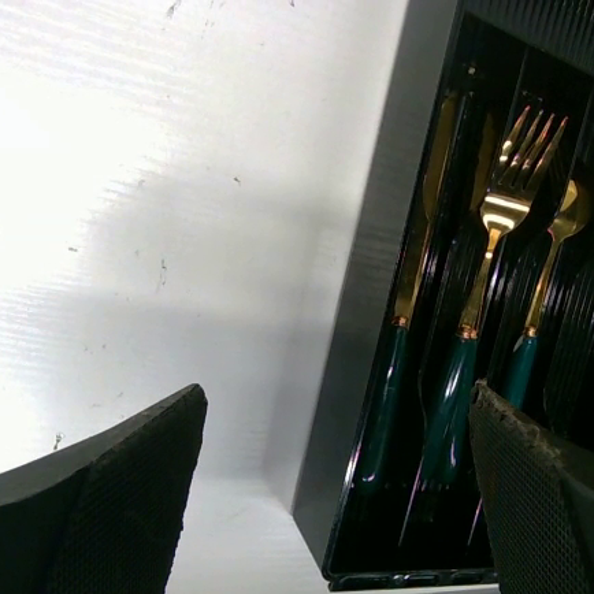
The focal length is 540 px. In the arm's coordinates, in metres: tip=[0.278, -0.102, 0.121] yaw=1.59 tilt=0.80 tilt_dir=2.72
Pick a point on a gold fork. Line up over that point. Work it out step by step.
Gold fork: pixel (524, 156)
Going straight down, the gripper lands at: (246, 330)
Gap right in the image ≈ 0.117 m
Gap up in the image ≈ 0.080 m
Image right, in the arm's axes = (cos(yaw), sin(yaw)) = (cos(1.59), sin(1.59)) = (-0.019, 1.000)
Image up, in the arm's axes = (-sin(yaw), cos(yaw)) = (-1.000, -0.019)
Move = gap right · image right + gap up · image up = 0.117 · (-0.019, 1.000) + 0.080 · (-1.000, -0.019) = (-0.082, 0.115) m
New position = tip + move = (0.278, -0.102) + (-0.082, 0.115) = (0.196, 0.013) m
Distance to move = √((-0.082)² + 0.115²) = 0.141 m
Lined up to begin with (within 0.02 m)? 0.141 ≥ 0.02, so no
